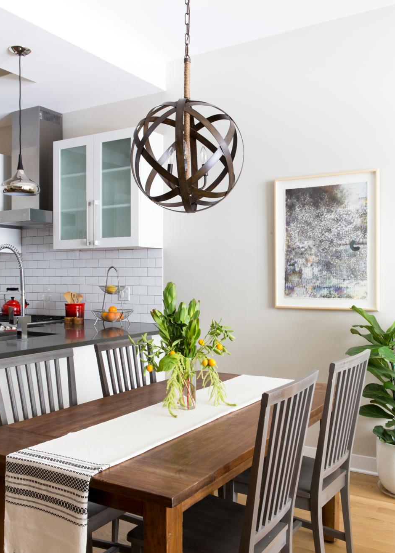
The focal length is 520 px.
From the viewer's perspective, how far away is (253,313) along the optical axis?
12.0 ft

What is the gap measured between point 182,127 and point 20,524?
1.30 m

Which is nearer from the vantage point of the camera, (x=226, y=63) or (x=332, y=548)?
(x=332, y=548)

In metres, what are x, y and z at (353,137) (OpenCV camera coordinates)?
(0.99, -0.88, 3.30)

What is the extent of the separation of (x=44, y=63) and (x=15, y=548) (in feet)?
9.86

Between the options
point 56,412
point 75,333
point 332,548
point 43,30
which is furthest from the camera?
point 75,333

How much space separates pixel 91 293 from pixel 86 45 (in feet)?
6.45

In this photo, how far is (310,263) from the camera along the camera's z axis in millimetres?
3414

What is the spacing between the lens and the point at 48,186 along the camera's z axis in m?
4.51

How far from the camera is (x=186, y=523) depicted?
5.72ft

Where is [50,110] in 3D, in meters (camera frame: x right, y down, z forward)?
(-1.27, -1.43, 4.49)

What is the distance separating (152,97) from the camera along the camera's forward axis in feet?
13.5

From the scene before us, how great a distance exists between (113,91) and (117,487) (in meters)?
3.38

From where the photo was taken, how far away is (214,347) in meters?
2.04

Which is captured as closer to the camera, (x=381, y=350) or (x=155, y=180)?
(x=381, y=350)

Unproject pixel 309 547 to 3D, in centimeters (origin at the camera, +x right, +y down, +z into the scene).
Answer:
(53, 130, 249)

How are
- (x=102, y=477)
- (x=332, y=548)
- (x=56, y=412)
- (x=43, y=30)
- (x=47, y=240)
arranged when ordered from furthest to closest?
(x=47, y=240), (x=43, y=30), (x=332, y=548), (x=56, y=412), (x=102, y=477)

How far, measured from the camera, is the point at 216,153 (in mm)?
1806

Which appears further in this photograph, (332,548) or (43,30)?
(43,30)

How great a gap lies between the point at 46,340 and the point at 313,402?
1.67 m

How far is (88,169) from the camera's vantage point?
13.3 ft

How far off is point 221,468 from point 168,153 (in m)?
1.27

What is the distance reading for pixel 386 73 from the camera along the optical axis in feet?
10.5
